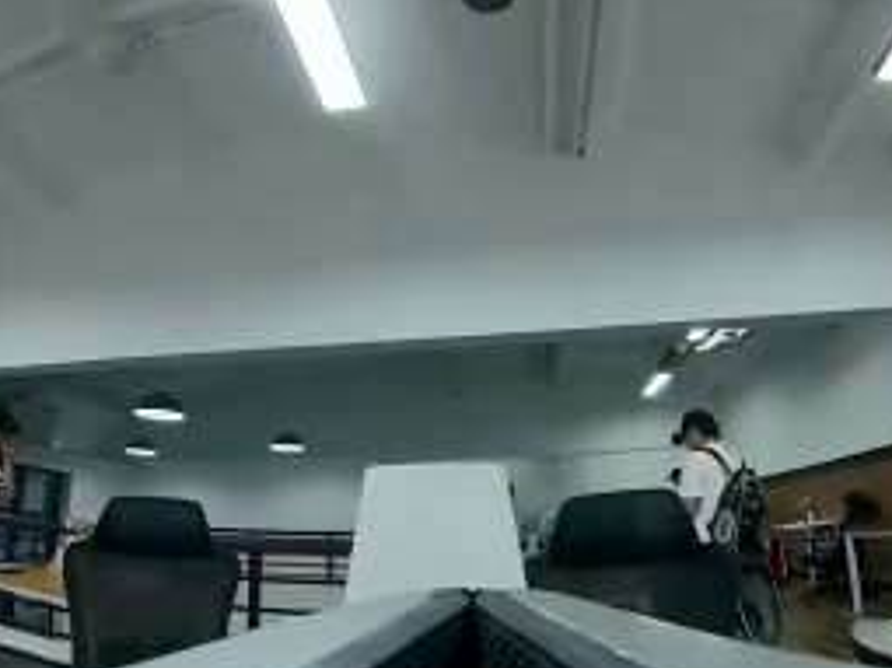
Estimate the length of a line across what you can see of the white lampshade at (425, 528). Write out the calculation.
Real span: about 12.3 cm
Edges: (356, 535), (516, 521)
Span in the image = sqrt((516 - 356)^2 + (535 - 521)^2) = 161 px
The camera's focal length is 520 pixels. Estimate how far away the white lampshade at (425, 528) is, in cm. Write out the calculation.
Depth = focal length * real span / span in the image = 520 * 12.3 / 161 = 39.7 cm
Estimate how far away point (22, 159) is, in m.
3.312
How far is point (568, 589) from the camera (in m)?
1.186
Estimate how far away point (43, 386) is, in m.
4.986
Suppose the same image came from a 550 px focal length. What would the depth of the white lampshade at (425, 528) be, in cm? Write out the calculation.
Depth = focal length * real span / span in the image = 550 * 12.3 / 161 = 42.0 cm
